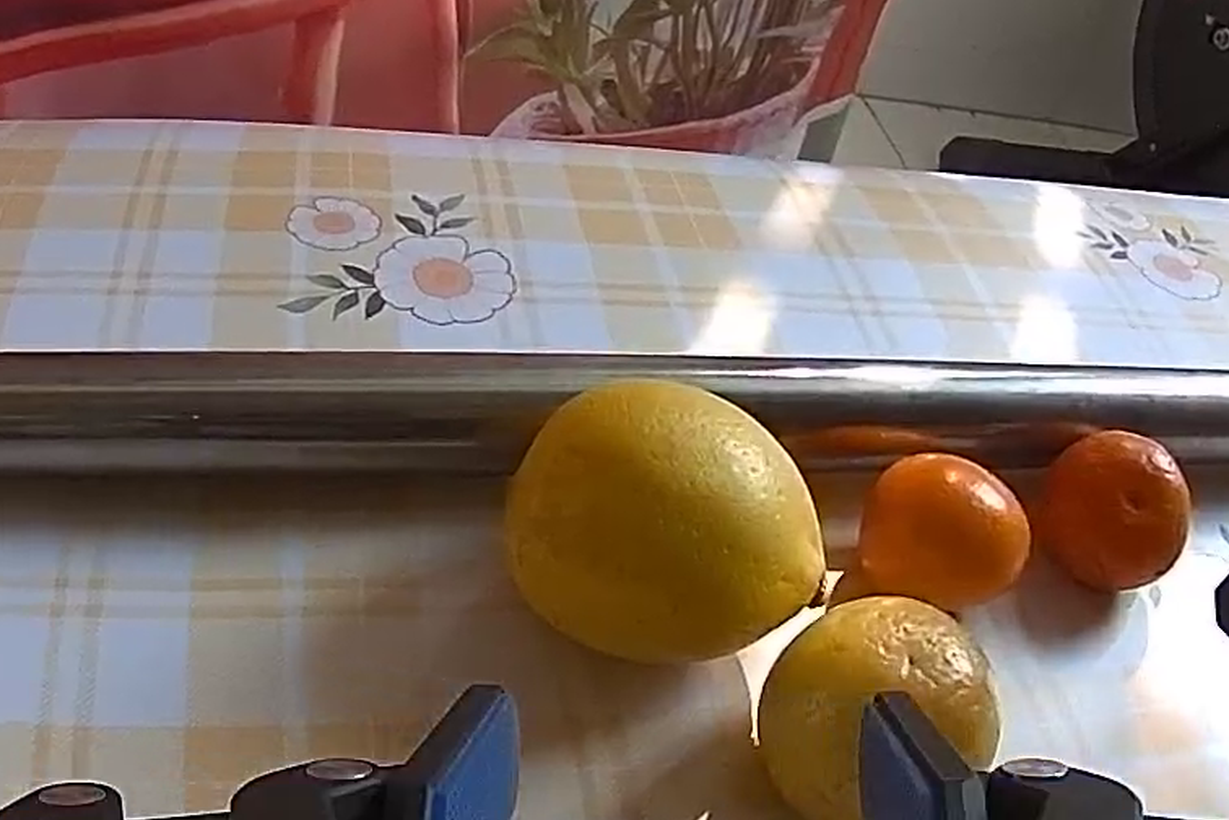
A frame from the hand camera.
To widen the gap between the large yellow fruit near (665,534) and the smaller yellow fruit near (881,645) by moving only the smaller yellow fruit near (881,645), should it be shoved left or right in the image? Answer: Right.
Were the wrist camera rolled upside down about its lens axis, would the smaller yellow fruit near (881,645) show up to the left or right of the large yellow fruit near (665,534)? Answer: Left.
